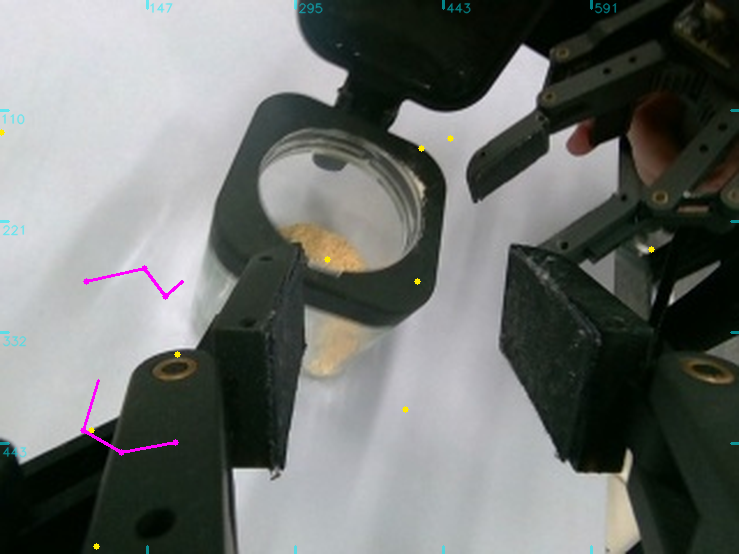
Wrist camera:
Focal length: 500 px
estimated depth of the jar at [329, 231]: 0.26 meters.
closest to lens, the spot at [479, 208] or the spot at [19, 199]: The spot at [19, 199].
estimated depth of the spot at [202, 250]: 0.23 meters.
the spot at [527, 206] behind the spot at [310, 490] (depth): 0.13 meters.
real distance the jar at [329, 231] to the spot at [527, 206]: 0.14 meters.
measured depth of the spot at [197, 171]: 0.24 meters.
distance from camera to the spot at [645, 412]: 0.07 meters.
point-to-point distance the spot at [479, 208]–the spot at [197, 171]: 0.16 meters.
